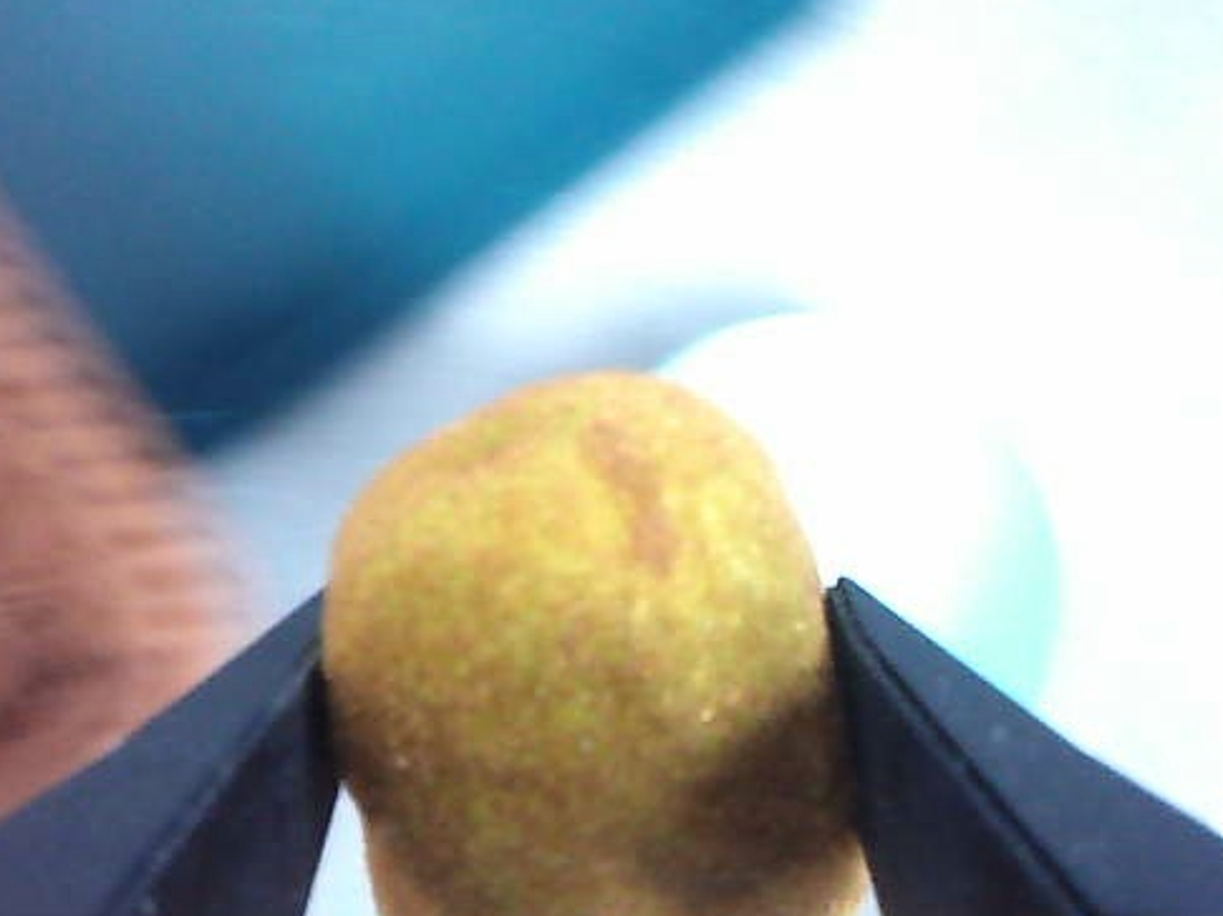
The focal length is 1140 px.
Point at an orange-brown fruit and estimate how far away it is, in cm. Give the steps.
Location: (583, 702)
Edge pixels: (334, 715), (825, 639)
Apparent size = √((825 − 334)² + (715 − 639)²) = 497 px
True size ≈ 4.3 cm
Distance = focal length × true size / apparent size = 1140 × 4.3 / 497 = 9.9 cm
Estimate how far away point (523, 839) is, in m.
0.091
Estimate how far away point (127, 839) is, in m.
0.077
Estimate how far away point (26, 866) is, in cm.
7.4
